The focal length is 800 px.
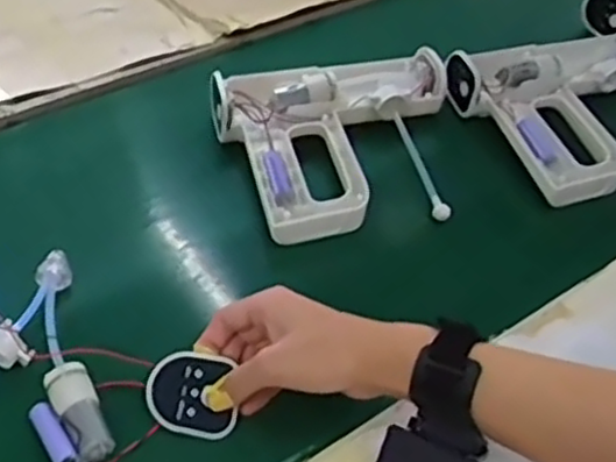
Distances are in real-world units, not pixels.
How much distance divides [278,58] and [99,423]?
1.541 ft

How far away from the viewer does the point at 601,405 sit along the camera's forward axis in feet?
1.303

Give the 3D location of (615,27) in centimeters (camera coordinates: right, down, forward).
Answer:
(31.8, -21.3, 84.9)

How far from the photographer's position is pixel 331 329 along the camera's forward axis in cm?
45.3

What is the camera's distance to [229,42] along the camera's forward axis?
2.623 feet

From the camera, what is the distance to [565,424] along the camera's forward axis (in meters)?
0.405

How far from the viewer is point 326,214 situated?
0.614 m

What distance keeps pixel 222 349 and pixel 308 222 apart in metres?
0.134

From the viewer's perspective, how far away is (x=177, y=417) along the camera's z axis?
0.493 meters

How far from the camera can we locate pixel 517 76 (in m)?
0.764

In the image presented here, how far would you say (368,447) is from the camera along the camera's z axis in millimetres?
483

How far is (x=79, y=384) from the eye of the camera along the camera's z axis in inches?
19.20

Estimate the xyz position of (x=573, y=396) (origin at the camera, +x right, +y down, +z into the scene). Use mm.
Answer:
(130, 81, 404)

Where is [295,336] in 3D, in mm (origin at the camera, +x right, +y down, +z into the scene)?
(-8, 60, 456)

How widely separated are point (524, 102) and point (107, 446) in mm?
485
